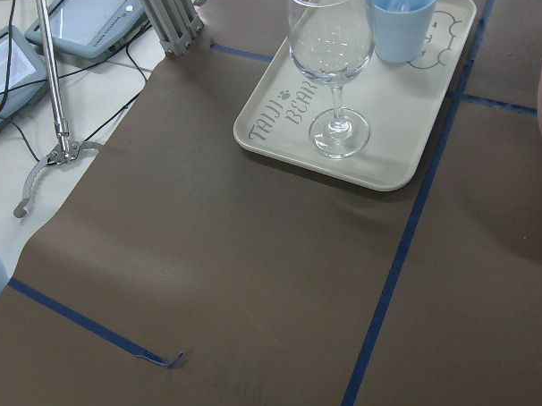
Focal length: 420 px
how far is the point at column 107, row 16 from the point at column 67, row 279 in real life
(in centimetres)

around 55.8 centimetres

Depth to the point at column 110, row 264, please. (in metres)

around 0.471 metres

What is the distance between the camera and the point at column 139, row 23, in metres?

around 0.793 metres

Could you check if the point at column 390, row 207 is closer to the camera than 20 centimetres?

no

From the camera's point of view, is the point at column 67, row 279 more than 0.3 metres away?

yes

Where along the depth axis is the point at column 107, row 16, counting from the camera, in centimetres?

around 80.1 centimetres

